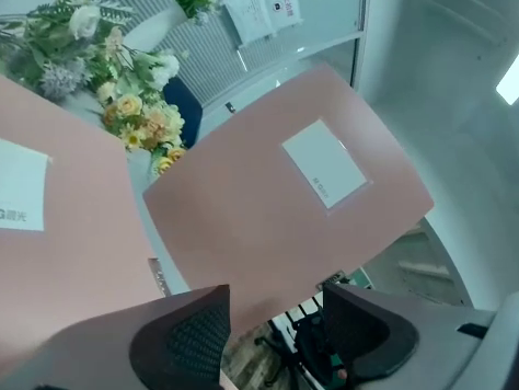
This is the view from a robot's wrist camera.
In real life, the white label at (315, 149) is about 3.5 inches long.
